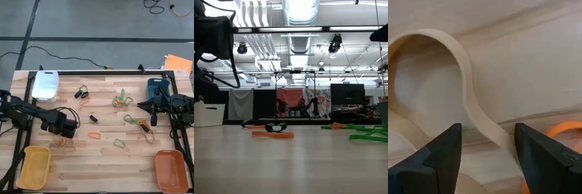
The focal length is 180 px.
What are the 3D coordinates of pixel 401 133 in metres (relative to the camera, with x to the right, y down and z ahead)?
(-0.048, 0.021, 0.099)

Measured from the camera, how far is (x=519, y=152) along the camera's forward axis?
0.10 meters

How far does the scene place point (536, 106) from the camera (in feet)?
0.34

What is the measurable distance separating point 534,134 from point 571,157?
0.96 inches

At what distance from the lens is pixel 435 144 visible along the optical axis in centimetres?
7.4

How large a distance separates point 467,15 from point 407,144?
3.46 inches

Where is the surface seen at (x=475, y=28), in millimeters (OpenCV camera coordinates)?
(-5, -33, 88)

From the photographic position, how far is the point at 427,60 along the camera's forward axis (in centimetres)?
9.0

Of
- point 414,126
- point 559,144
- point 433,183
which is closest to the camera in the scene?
point 433,183

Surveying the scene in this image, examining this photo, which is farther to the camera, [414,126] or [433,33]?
[414,126]

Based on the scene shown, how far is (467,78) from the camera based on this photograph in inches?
3.50

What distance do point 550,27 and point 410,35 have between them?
67 millimetres

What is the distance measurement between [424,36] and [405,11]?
0.050 feet

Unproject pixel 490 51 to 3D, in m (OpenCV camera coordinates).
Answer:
(0.003, -0.023, 0.092)

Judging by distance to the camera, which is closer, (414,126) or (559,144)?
(559,144)

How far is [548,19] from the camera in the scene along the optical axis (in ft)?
0.28

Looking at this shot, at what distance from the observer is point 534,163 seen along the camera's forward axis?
81 mm

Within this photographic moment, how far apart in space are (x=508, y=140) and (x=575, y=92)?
46 millimetres

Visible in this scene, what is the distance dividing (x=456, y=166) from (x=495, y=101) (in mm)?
40

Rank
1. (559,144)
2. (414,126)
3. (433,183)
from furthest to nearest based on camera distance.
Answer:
1. (414,126)
2. (559,144)
3. (433,183)

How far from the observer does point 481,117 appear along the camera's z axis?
101 millimetres

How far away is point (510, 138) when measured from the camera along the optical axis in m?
0.11
